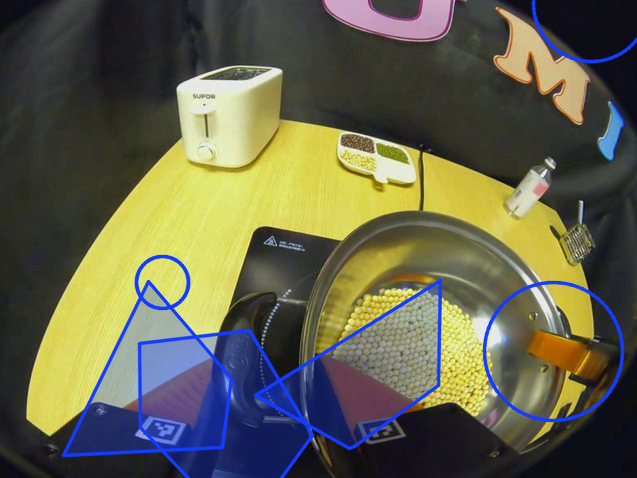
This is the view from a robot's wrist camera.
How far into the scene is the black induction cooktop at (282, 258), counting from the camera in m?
approx. 0.243 m
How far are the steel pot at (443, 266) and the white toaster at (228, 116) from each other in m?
approx. 0.331 m
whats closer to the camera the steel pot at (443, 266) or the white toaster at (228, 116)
the steel pot
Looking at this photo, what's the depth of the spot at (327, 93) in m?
approx. 0.517 m
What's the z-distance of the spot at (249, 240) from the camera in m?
approx. 0.310 m
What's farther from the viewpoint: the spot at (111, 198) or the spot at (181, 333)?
the spot at (111, 198)
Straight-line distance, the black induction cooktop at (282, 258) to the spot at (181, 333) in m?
approx. 0.136 m
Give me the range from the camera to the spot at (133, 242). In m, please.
approx. 0.270 m
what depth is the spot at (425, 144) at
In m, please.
approx. 0.585 m
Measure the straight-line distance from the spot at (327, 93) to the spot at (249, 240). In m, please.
approx. 0.455 m
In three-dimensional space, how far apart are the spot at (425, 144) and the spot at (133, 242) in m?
approx. 0.664 m
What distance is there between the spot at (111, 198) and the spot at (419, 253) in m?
approx. 0.450 m
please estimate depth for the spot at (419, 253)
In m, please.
approx. 0.219 m
